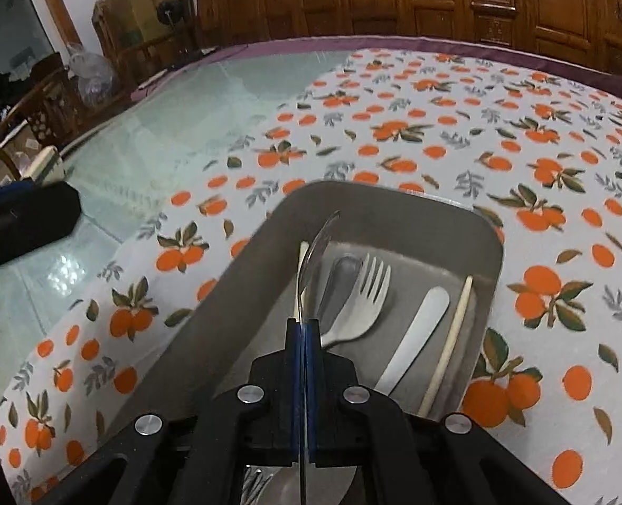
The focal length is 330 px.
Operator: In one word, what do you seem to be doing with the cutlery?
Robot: Grasping
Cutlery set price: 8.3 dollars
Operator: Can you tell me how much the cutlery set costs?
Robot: The cutlery set costs 8.3 dollars.
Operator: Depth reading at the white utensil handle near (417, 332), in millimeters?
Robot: Its depth is about 163 mm.
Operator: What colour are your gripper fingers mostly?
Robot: My gripper fingers are mostly black.
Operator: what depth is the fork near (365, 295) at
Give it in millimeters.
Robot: Around 177 mm.
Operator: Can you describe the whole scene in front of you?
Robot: My black gripper is over a grey container holding cutlery and thin sticks. The container sits on a white cloth printed with orange fruit and leaves, spread over a table. Behind it are brown wooden panels, with chairs and a pale tiled floor off to the left.
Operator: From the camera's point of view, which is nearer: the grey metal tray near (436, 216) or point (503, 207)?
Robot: Closer: the grey metal tray near (436, 216)
